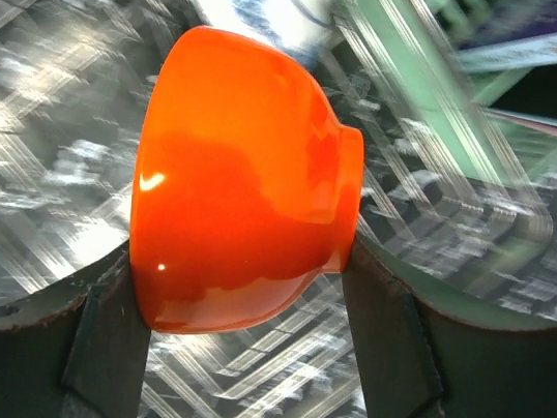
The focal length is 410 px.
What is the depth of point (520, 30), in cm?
26.9
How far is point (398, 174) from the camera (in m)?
0.400
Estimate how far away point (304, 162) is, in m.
0.111
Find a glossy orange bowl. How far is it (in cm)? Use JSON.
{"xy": [247, 175], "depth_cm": 10.4}
